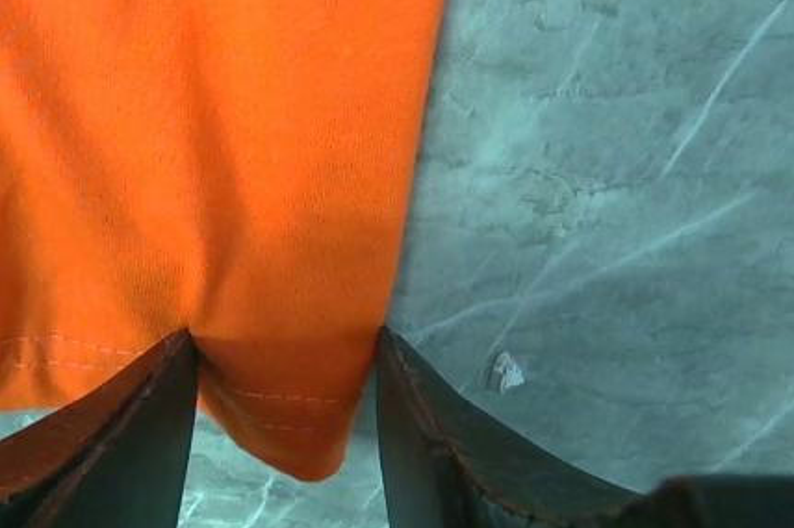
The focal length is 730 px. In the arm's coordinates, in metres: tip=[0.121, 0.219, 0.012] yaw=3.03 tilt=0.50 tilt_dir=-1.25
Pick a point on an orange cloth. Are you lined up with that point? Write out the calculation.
Orange cloth: at (62, 95)
Where the gripper would land: (283, 353)
Error right in the image ~ -0.039 m
Error up in the image ~ 0.052 m
Image right, in the arm's axes = (cos(yaw), sin(yaw)) = (cos(3.03), sin(3.03)) = (-0.994, 0.111)
Image up, in the arm's axes = (-sin(yaw), cos(yaw)) = (-0.111, -0.994)
Move = error right * image right + error up * image up = -0.039 * (-0.994, 0.111) + 0.052 * (-0.111, -0.994) = (0.033, -0.056) m
Target = tip + move = (0.121, 0.219) + (0.033, -0.056) = (0.154, 0.163) m
Distance to move = sqrt(0.033**2 + (-0.056)**2) = 0.065 m
Lined up (within 0.02 m)? 0.065 >= 0.02, so no
